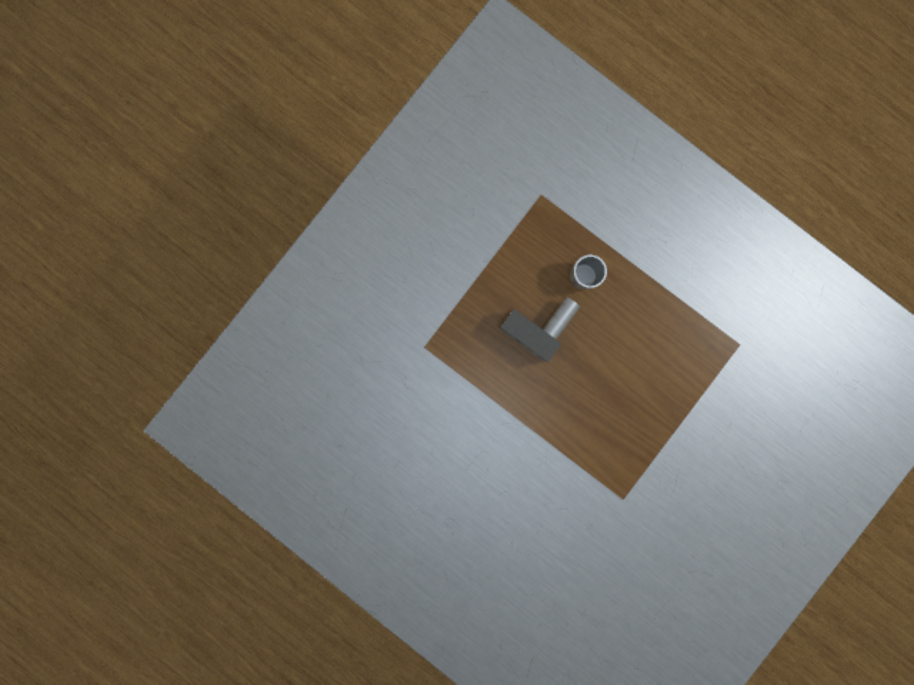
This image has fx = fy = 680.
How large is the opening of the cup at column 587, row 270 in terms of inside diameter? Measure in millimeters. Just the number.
45
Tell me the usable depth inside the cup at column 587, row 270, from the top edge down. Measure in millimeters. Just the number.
58
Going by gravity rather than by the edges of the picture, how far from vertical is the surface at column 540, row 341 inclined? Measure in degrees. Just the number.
90
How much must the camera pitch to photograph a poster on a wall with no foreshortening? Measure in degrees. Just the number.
88
